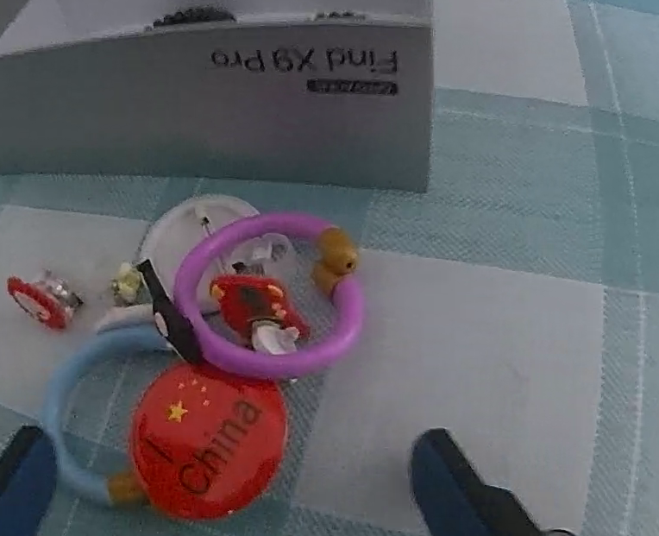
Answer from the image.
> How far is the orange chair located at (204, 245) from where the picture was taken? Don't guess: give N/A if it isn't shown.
N/A
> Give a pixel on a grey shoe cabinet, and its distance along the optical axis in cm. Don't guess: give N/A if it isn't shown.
N/A
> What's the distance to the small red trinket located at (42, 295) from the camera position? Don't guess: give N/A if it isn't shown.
14.3 centimeters.
